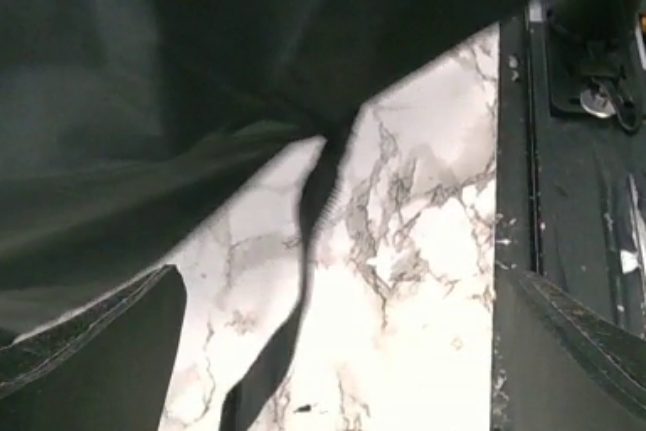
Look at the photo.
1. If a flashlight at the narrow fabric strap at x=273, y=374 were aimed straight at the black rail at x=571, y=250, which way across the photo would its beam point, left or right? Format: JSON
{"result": "right"}
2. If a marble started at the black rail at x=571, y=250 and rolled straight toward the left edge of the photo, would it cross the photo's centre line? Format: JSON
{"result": "yes"}
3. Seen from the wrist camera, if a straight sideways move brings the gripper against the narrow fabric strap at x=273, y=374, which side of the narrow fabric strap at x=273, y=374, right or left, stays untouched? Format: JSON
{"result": "left"}
